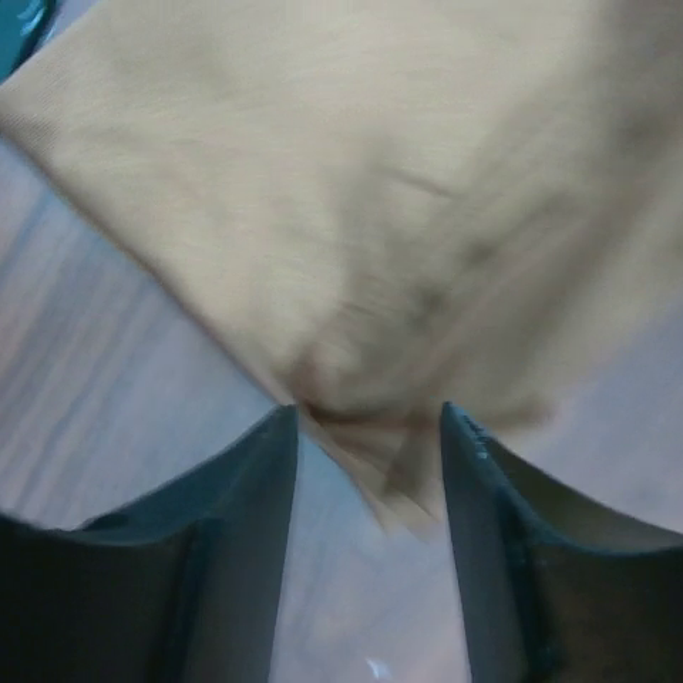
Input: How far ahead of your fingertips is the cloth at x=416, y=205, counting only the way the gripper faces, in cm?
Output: 6.3 cm or so.
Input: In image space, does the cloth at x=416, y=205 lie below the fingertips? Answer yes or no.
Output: No.
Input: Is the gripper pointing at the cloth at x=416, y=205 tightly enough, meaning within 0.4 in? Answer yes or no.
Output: No.
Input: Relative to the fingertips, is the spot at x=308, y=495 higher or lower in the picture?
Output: The spot at x=308, y=495 is lower in the picture.
